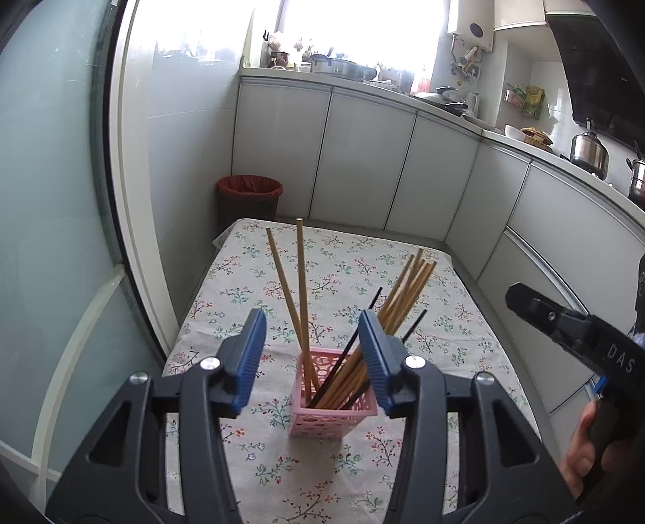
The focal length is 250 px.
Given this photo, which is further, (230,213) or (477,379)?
(230,213)

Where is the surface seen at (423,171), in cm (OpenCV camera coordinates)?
(54.6, -40.3, 107.7)

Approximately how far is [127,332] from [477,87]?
2.170m

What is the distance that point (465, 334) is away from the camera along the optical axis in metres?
0.412

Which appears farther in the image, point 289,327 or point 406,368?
point 289,327

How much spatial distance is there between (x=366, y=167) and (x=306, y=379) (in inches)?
40.23

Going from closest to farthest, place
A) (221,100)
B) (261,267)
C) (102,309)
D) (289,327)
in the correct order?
(102,309), (289,327), (261,267), (221,100)

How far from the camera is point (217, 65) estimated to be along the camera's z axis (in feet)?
1.887

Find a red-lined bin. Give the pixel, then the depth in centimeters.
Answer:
[249, 199], 83.9 centimeters

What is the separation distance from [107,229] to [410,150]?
3.808ft

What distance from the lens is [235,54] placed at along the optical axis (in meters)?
0.684

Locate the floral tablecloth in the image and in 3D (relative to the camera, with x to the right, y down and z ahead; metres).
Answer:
(443,322), at (0.265, 0.138, 0.434)

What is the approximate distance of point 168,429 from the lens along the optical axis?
0.198 m

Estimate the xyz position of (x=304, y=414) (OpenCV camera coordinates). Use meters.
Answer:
(-0.006, 0.137, 0.180)

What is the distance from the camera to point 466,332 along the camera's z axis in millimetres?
416

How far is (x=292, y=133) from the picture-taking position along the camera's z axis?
981 millimetres

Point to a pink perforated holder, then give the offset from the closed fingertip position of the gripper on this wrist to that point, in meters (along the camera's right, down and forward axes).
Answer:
(322,415), offset (0.010, 0.105, 0.051)

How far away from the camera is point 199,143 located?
2.108ft

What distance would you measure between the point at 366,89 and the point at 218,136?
0.637 m

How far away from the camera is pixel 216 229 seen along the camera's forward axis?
986mm
